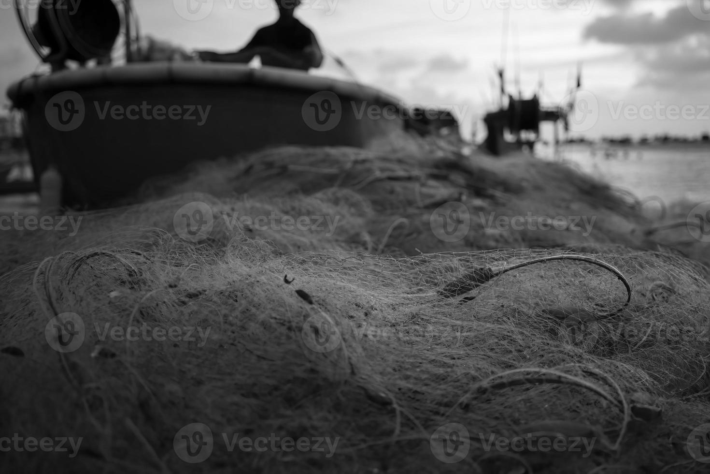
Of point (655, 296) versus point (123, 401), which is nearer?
point (123, 401)

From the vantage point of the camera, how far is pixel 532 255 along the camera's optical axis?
6.10 feet

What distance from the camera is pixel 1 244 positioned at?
8.84ft

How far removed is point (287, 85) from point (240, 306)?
11.4 feet

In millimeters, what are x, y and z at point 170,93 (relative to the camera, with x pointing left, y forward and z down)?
(1590, 4246, -1240)

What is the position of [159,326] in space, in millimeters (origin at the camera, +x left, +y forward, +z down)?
(541, 1359, 248)

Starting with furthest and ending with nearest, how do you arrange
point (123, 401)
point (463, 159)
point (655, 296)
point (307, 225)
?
1. point (463, 159)
2. point (307, 225)
3. point (655, 296)
4. point (123, 401)

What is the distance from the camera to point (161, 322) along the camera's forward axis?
4.57ft

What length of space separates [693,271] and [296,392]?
5.60ft

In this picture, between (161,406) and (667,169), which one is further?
(667,169)

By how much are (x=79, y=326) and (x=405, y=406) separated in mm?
874

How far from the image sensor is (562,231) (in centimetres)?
294

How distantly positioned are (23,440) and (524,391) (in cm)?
119

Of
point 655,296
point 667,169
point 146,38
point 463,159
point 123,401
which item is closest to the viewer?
point 123,401

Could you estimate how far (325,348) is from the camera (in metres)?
1.27

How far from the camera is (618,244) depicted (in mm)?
2576

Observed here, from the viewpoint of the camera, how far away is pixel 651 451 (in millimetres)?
1214

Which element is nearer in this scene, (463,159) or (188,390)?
(188,390)

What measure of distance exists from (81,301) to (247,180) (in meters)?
2.16

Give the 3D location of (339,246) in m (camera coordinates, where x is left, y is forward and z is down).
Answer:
(0.08, 2.38, 0.05)

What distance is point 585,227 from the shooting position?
321 cm

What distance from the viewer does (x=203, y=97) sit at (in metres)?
4.31

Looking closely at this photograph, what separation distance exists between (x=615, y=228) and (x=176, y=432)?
331 cm
